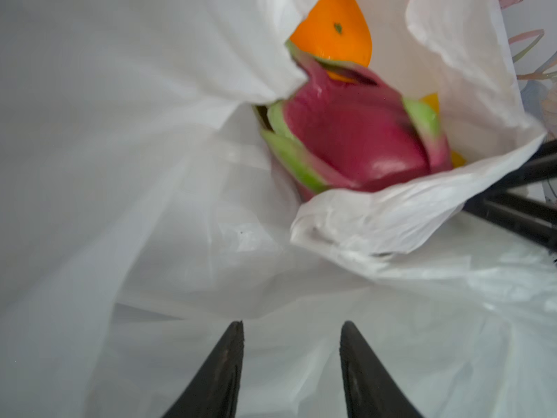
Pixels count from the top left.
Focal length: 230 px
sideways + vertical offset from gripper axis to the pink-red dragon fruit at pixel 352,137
Right: 34 millimeters; up: 61 millimeters
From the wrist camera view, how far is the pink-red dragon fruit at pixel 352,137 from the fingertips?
About 96 millimeters
